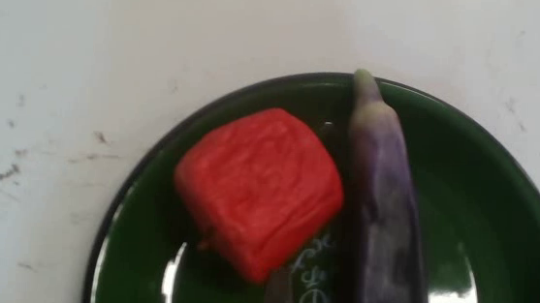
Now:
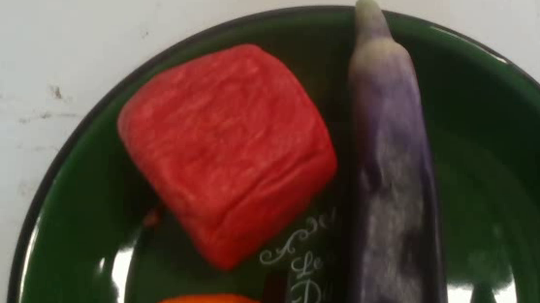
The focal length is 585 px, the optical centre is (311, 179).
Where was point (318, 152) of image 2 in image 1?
[333, 192]
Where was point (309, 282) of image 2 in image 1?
[316, 290]
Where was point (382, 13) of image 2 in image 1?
[375, 80]
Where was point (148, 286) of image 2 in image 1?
[188, 297]
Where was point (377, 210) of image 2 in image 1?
[376, 235]
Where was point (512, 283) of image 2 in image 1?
[473, 287]
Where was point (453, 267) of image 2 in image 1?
[430, 277]
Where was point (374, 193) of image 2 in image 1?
[373, 222]
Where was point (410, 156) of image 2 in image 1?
[399, 194]
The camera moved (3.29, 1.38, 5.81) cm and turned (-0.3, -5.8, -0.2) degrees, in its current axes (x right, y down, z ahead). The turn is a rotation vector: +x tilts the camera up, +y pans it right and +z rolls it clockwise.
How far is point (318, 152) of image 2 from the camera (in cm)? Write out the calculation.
Match in image 1: (333, 192)
Lens distortion: small
Corrected for the turn = (333, 192) rotated by (0.3, 5.8, 0.2) degrees = (393, 189)
Parallax in x = 393 - 318 = 75 px
Pixels from centre = 393 - 311 = 82 px
Depth = (focal length × move right - pixels from centre × move ahead) / parallax = (585 × 3.29 - 82 × 5.81) / 75 = (1924.65 - 476.42) / 75 = 1448.23 / 75 = 19.3 cm
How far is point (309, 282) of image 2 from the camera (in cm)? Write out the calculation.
Match in image 1: (316, 290)
Lens distortion: small
Corrected for the turn = (316, 290) rotated by (0.3, 5.8, 0.2) degrees = (375, 288)
Parallax in x = 375 - 309 = 66 px
Pixels from centre = 375 - 311 = 64 px
Depth = (focal length × move right - pixels from centre × move ahead) / parallax = (585 × 3.29 - 64 × 5.81) / 66 = (1924.65 - 371.84) / 66 = 1552.81 / 66 = 23.5 cm
